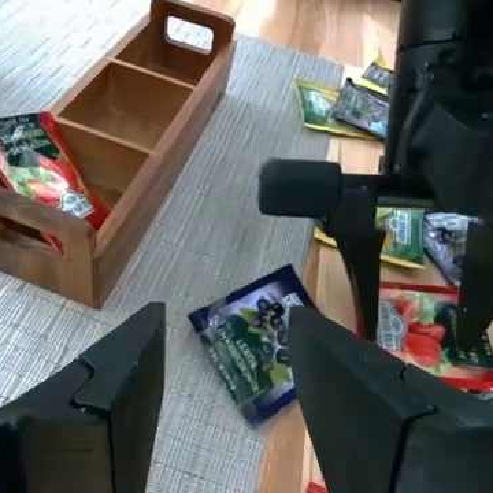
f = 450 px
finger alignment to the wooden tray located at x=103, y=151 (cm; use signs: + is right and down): [-6.7, -2.0]
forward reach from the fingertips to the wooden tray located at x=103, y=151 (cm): 17.7
